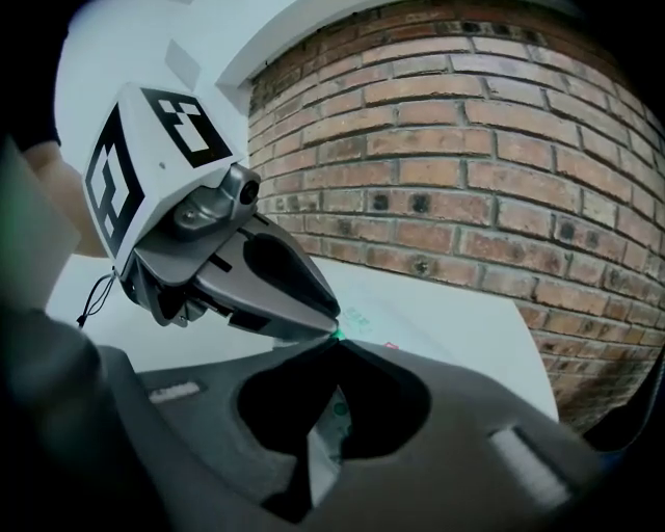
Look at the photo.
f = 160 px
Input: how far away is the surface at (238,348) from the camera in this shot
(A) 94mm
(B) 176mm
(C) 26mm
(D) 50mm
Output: (B) 176mm
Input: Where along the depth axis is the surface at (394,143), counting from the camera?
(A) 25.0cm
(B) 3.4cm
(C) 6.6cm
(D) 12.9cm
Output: (A) 25.0cm
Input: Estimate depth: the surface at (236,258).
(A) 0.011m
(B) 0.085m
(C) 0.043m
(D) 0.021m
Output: (B) 0.085m
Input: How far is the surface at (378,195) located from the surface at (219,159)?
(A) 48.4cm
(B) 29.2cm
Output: (B) 29.2cm
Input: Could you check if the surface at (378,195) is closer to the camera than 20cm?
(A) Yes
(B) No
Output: (B) No
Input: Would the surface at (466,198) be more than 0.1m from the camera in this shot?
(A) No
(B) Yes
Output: (B) Yes
